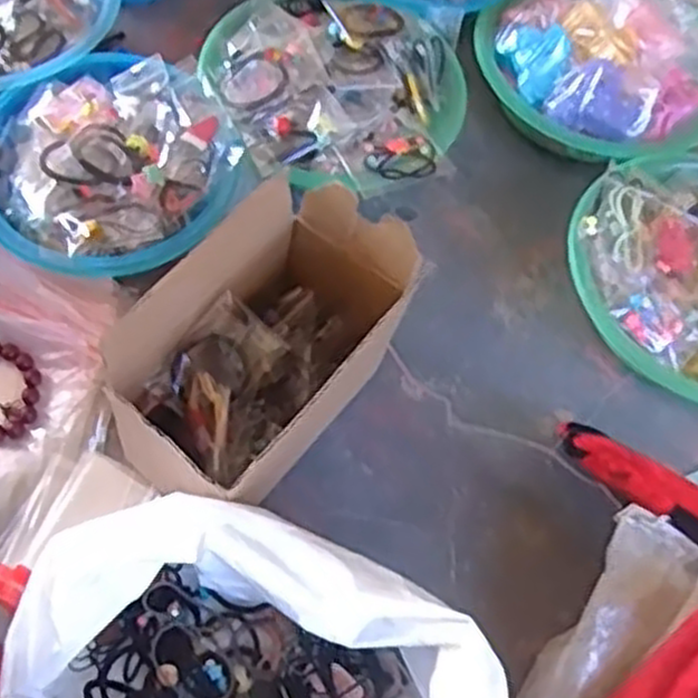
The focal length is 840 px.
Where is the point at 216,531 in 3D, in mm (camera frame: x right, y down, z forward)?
(-79, 106, 487)

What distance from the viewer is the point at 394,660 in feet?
1.94

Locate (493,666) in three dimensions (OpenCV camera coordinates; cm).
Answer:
(7.9, 18.0, 50.1)

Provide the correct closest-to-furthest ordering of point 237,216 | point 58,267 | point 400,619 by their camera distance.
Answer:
point 400,619
point 237,216
point 58,267

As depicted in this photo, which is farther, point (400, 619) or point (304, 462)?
point (304, 462)

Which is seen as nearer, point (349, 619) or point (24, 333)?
point (349, 619)

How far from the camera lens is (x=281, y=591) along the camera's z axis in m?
0.49

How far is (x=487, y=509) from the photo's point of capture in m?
0.69

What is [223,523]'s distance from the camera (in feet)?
1.63

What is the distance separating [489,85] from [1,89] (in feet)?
1.51

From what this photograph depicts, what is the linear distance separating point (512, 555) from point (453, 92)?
1.346 ft

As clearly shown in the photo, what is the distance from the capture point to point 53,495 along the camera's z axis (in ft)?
2.05

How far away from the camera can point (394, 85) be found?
76.1 centimetres

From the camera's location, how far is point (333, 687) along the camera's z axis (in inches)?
22.76

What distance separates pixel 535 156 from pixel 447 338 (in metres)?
0.23

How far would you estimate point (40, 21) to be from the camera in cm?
73.8

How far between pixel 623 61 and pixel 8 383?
603 millimetres

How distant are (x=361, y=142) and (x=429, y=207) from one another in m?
0.12

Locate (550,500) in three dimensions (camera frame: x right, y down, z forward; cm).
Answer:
(15.4, 11.9, 69.7)

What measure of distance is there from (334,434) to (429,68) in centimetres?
34.8

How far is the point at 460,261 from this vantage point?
0.77 meters

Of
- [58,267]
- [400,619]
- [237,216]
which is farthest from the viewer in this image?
[58,267]
